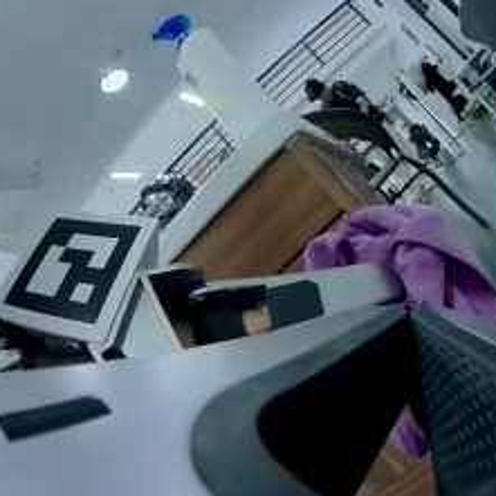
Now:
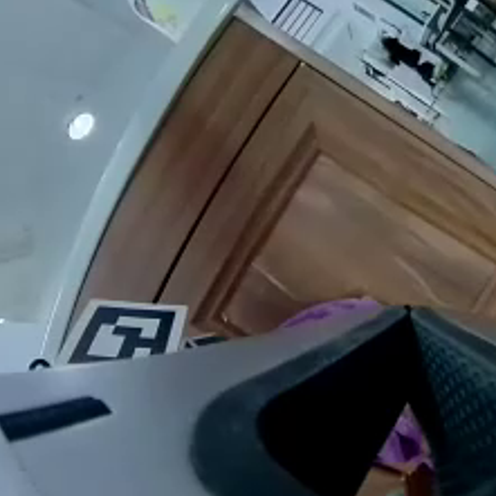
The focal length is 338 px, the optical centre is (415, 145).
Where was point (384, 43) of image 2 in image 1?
[423, 69]
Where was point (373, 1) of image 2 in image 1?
[421, 25]
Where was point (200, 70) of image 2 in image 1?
[245, 194]
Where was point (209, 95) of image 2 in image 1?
[251, 221]
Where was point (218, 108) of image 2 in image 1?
[258, 236]
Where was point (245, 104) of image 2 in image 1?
[284, 239]
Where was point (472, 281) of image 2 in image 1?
hidden
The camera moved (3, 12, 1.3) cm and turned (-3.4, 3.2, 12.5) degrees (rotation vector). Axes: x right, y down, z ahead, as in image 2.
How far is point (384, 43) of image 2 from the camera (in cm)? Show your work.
Match in image 1: (423, 69)
Lens distortion: small
Corrected for the turn = (423, 69) rotated by (3.4, -3.2, -12.5) degrees = (385, 50)
Shift in y = 50 - 43 = 7 px, too small to triangulate
Depth by eye: about 538.2 cm
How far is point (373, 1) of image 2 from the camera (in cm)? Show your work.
Match in image 1: (421, 25)
Lens distortion: too large to triangulate
Depth by eye: about 509.5 cm
